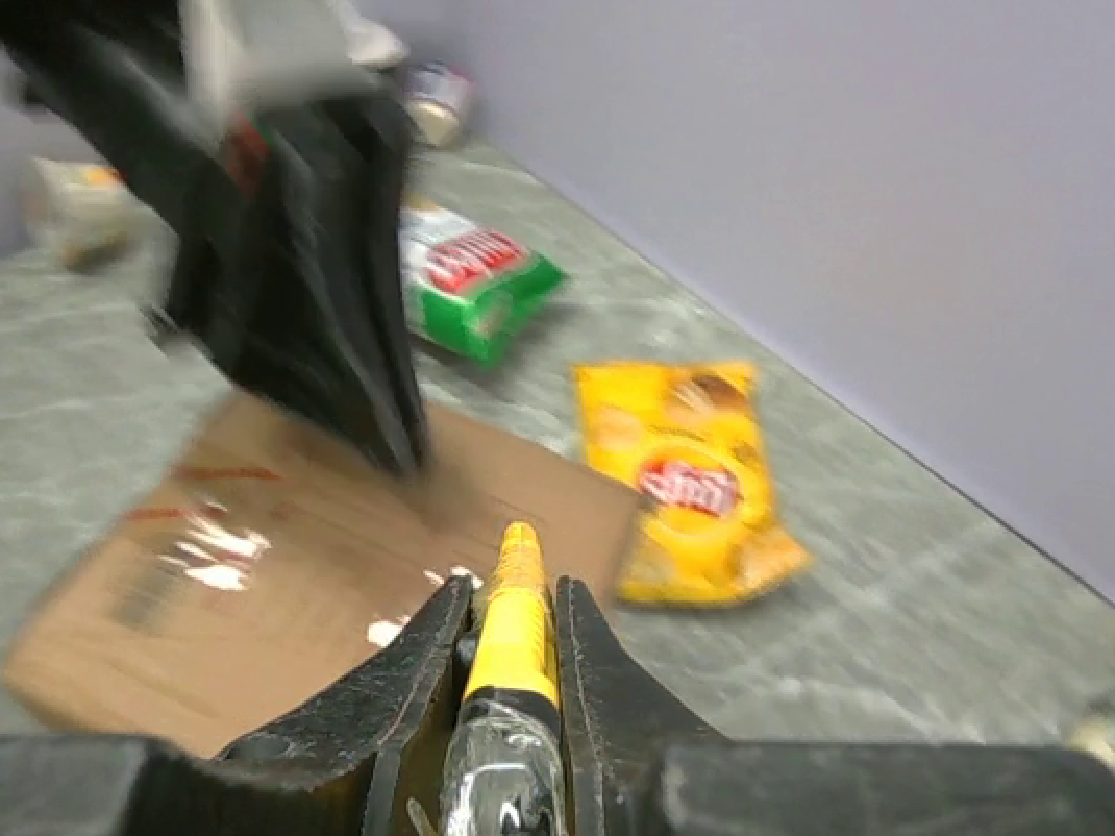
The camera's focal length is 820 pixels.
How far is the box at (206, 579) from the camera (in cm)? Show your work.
Actual span ≈ 21.4 cm
Opposite edges: (9, 657), (543, 448)
Apparent span = √((543 - 9)² + (657 - 448)²) = 573 px
Distance = focal length × actual span / apparent span = 820 × 21.4 / 573 = 30.6 cm
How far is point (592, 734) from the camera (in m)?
0.080
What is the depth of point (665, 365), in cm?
73.3
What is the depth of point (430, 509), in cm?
33.4
